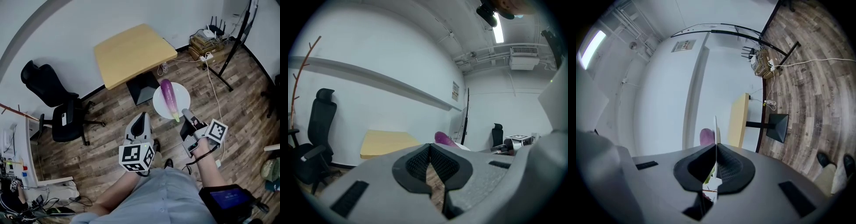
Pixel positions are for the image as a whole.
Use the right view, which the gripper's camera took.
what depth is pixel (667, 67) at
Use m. 1.033 m
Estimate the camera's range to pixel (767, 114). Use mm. 1059 mm
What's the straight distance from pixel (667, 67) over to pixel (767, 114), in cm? 220.0 cm
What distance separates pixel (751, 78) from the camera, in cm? 116.7 cm
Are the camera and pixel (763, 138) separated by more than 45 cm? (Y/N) Y
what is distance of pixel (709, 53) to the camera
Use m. 1.193 m
